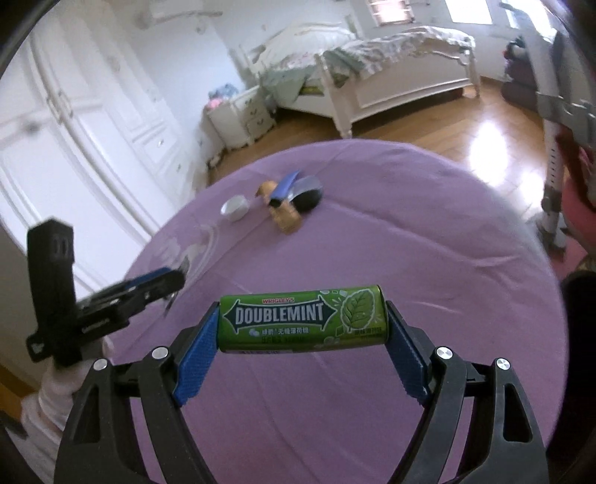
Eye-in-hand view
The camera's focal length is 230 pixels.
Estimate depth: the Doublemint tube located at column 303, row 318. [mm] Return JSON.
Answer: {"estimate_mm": 102}
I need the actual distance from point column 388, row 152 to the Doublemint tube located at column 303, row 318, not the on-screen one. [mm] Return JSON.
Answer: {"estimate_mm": 251}
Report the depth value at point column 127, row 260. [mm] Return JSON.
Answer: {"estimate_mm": 577}
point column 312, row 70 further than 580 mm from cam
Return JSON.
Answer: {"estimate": true}
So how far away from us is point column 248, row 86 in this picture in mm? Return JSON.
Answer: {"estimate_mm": 2644}
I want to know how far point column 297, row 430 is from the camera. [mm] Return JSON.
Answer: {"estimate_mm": 113}
